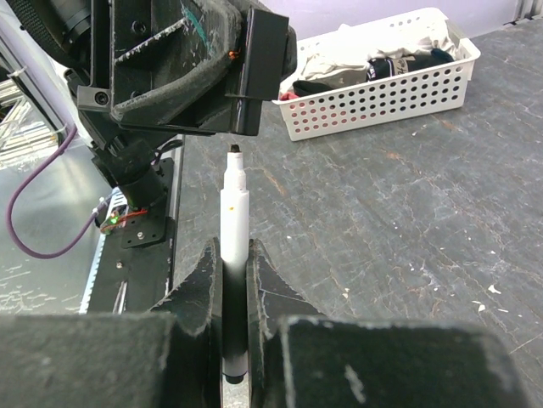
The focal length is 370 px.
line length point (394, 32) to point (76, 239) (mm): 610
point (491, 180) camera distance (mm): 477
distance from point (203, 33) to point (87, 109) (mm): 80
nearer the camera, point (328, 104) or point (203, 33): point (203, 33)
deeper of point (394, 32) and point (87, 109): point (394, 32)
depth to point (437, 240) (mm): 434
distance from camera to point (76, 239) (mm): 549
